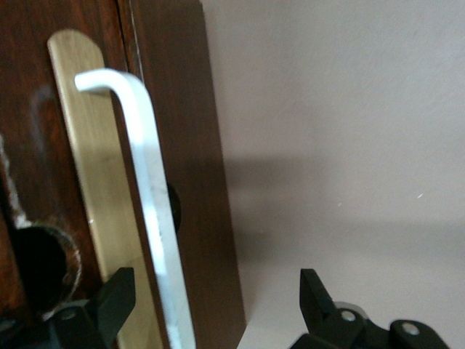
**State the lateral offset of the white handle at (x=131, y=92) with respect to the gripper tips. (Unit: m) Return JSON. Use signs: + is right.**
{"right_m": -0.035}

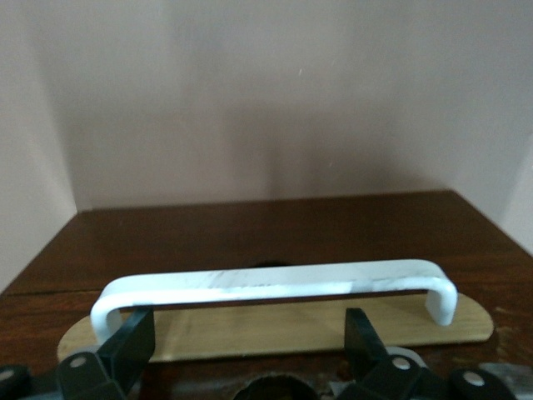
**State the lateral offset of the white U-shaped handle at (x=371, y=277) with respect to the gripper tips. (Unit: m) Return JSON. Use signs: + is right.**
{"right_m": 0.055}

